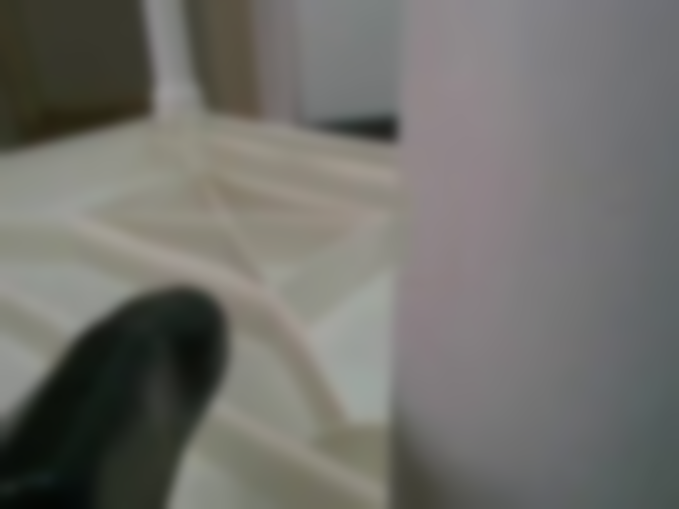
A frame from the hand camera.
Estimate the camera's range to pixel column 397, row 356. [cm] It's about 7.2 centimetres away.
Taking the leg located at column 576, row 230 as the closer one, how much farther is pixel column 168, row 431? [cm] Depth difference is 2.5 centimetres.
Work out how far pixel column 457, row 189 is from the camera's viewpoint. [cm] Pixel column 457, row 189 sits about 6.0 centimetres away.
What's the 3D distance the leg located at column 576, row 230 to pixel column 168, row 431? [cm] It's about 5.7 centimetres.
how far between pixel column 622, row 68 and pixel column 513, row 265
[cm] I'd say 2.0 centimetres.
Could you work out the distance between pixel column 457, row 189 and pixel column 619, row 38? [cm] Straight line: 1.9 centimetres.
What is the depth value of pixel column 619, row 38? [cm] Around 5.1 centimetres.
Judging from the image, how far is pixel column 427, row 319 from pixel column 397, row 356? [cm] 0.8 centimetres or so.
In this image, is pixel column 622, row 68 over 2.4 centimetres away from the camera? yes
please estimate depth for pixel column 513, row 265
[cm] The camera is 5.9 centimetres from pixel column 513, row 265.
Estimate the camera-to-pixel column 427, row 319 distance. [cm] I'd say 6.6 centimetres.
